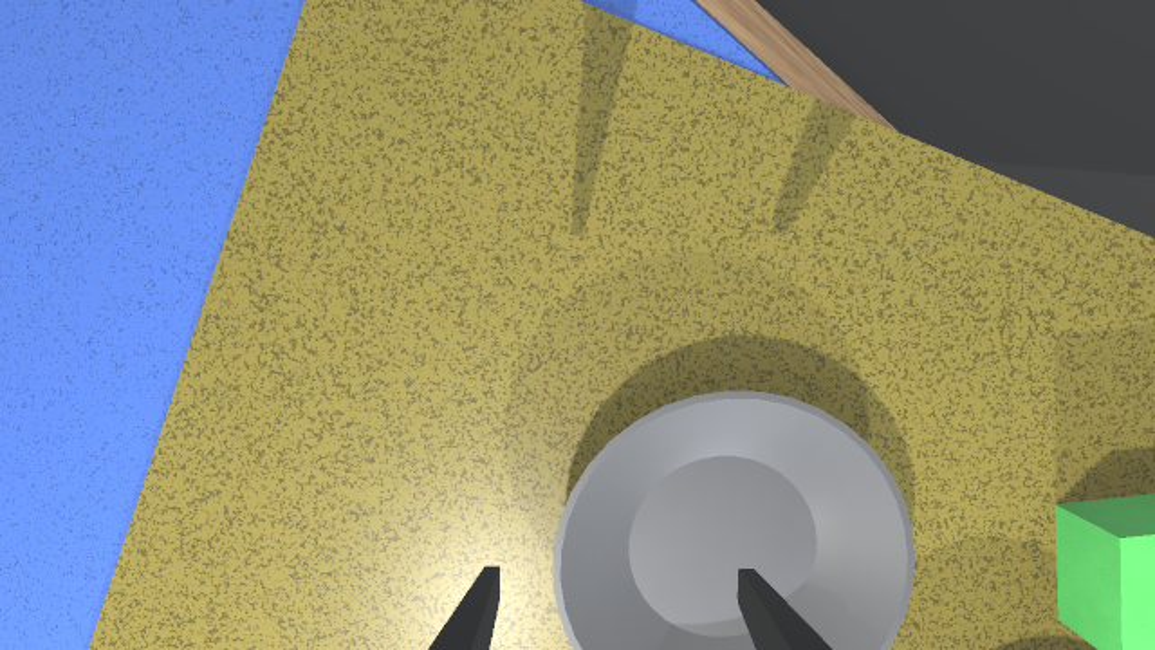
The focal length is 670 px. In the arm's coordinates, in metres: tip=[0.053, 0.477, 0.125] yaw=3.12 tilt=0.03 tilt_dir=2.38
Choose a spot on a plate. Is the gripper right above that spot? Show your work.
Plate: pixel (724, 515)
Where the gripper would land: (601, 470)
Error right in the image ≈ 0.052 m
Error up in the image ≈ -0.025 m
Image right, in the arm's axes = (cos(yaw), sin(yaw)) = (cos(3.12), sin(3.12)) = (-1.000, 0.022)
Image up, in the arm's axes = (-sin(yaw), cos(yaw)) = (-0.022, -1.000)
Move = error right * image right + error up * image up = 0.052 * (-1.000, 0.022) + (-0.025) * (-0.022, -1.000) = (-0.051, 0.026) m
Goal = tip + move = (0.053, 0.477) + (-0.051, 0.026) = (0.002, 0.503) m
Distance to move = sqrt((-0.051)^2 + 0.026^2) = 0.057 m
Lined up (within 0.02 m)? 0.057 >= 0.02, so no
